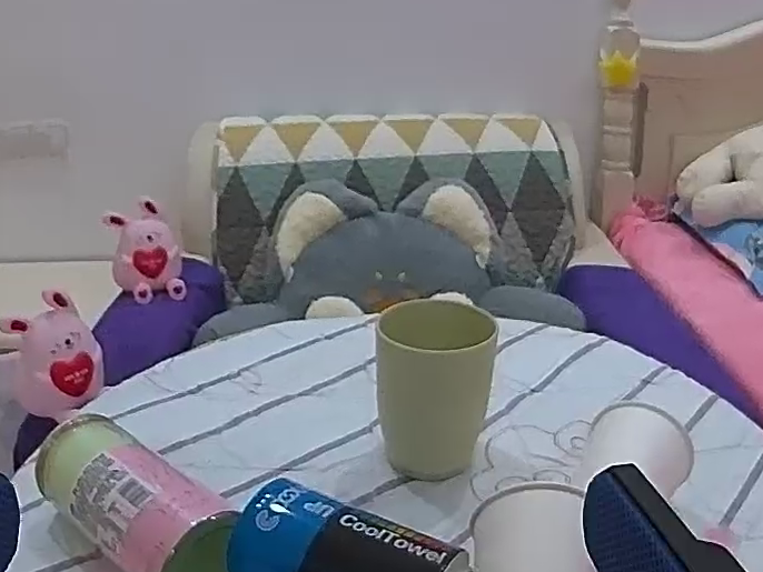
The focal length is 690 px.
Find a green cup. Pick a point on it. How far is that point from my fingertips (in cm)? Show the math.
Where the fingertips would meet: at (294, 451), depth ≈ 13.1 cm
Green cup: at (434, 403), depth ≈ 40.4 cm
Ahead = object depth − fingertip depth = 40.4 − 13.1 = 27.3 cm
Right of the fingertips ≈ 8.4 cm
Down from the fingertips ≈ 4.4 cm
Total distance = √(ahead² + right² + down²) = √(27.3² + 8.4² + 4.4²) = 28.9 cm
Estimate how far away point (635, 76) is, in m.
1.189
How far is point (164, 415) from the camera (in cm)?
51.2
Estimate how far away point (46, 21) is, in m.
1.343
